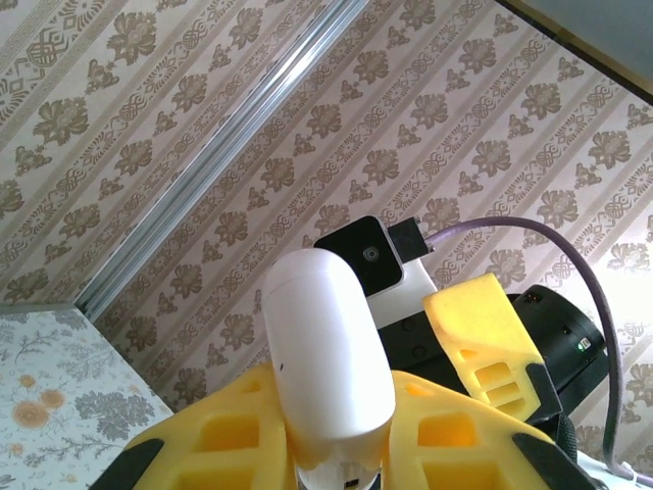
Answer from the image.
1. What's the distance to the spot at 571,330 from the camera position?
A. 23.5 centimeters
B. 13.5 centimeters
A
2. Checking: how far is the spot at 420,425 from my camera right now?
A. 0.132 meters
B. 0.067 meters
B
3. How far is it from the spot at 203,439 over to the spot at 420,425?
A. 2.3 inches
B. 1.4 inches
B
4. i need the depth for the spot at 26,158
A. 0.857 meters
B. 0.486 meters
B
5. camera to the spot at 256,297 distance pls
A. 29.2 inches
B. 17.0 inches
A
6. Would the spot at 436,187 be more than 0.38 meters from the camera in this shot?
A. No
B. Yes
B
